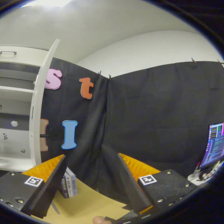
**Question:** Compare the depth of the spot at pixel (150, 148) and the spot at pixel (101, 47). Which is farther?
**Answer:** spot at pixel (101, 47)

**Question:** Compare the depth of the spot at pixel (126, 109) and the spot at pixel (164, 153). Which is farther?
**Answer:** spot at pixel (126, 109)

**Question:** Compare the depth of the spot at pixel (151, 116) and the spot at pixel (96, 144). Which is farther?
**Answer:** spot at pixel (96, 144)

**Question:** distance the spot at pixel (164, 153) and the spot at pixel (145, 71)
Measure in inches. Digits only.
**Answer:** 34.5

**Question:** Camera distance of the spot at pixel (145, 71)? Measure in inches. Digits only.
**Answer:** 36.0

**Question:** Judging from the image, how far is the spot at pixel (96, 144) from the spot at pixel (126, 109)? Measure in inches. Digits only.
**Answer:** 21.0

